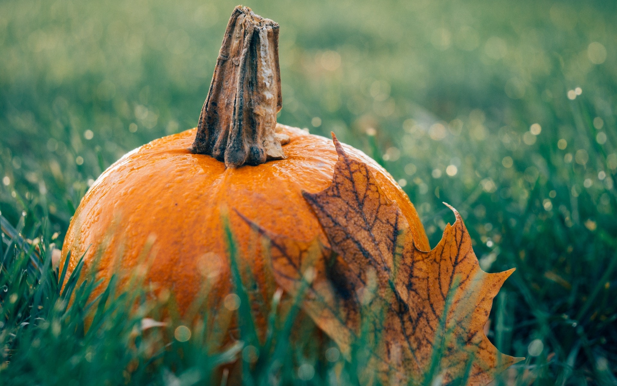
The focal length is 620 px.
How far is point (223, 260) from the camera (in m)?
0.30
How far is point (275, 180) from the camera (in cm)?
33.0
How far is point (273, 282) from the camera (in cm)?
30.1
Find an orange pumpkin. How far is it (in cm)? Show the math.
Location: (216, 181)
Edges: (70, 270), (292, 127)
Size in pixels = sqrt((292 - 70)^2 + (270 - 127)^2) = 264 px
Actual size ≈ 14.2 cm
Distance from the camera = focal length * actual size / size in pixels = 620 * 14.2 / 264 = 33.3 cm
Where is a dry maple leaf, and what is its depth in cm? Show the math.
Location: (392, 288)
Edges: (303, 193), (492, 377)
Size in pixels = sqrt((492 - 303)^2 + (377 - 193)^2) = 264 px
Actual size ≈ 13.1 cm
Distance from the camera = focal length * actual size / size in pixels = 620 * 13.1 / 264 = 30.8 cm
